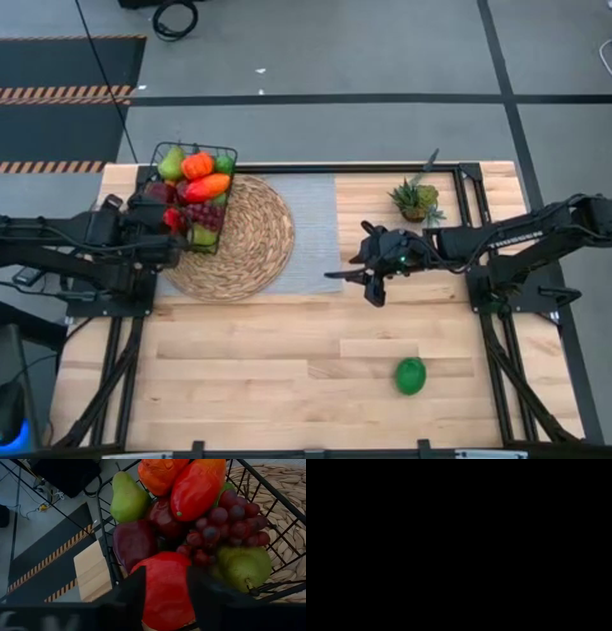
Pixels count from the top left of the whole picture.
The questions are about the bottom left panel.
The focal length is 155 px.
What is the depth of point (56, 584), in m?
1.66
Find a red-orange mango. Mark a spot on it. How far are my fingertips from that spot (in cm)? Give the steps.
Where the fingertips would meet: at (168, 573), depth ≈ 11.0 cm
Red-orange mango: at (196, 485), depth ≈ 17.4 cm
Forward = object depth - fingertip depth = 17.4 - 11.0 = 6.4 cm
Right of the fingertips ≈ 3.8 cm
Down from the fingertips ≈ -8.8 cm
Distance = √(forward² + right² + down²) = √(6.4² + 3.8² + (-8.8)²) = 11.5 cm
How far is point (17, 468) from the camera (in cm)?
311.1
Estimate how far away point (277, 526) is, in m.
0.26
